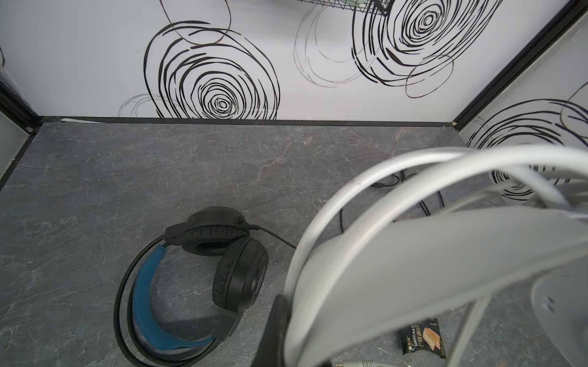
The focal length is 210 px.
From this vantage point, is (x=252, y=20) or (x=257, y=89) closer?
(x=252, y=20)

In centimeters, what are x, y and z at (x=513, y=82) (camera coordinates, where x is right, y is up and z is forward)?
(61.2, 26.9, 56.5)

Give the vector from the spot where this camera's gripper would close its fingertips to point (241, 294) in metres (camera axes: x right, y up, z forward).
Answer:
(-0.065, -0.083, 0.176)

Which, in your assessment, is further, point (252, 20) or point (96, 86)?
point (96, 86)

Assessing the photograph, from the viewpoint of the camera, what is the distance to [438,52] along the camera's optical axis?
50.5 centimetres

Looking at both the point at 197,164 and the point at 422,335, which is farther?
the point at 197,164

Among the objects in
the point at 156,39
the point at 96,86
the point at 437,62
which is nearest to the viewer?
the point at 156,39

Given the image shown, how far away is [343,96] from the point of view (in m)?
0.570

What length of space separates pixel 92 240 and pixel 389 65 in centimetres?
72.0

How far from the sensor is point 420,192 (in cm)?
5.8

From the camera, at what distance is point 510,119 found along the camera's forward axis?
1.883 ft

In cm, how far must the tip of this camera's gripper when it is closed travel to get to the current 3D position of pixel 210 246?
27.8

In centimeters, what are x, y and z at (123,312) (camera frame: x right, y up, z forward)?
(-25.9, -18.1, 31.4)

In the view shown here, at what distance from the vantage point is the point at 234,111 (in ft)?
1.846

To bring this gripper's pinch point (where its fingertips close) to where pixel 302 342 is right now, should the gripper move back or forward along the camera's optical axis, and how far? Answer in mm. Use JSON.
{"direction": "back", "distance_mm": 33}

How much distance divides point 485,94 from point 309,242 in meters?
0.819

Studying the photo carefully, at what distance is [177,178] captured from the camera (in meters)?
0.437

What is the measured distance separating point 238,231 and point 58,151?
447mm

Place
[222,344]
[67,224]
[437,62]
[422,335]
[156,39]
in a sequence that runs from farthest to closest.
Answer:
[437,62] → [156,39] → [67,224] → [422,335] → [222,344]

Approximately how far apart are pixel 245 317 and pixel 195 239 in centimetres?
14.5

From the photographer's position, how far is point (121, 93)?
483 millimetres

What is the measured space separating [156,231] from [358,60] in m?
0.563

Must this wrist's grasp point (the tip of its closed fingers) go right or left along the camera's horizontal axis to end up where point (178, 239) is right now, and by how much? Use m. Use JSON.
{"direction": "left", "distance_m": 0.178}

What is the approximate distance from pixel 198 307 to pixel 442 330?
0.424m

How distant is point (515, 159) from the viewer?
0.060 metres

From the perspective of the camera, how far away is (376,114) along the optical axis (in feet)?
2.069

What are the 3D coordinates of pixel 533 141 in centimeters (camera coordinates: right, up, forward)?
(62.5, 11.0, 52.8)
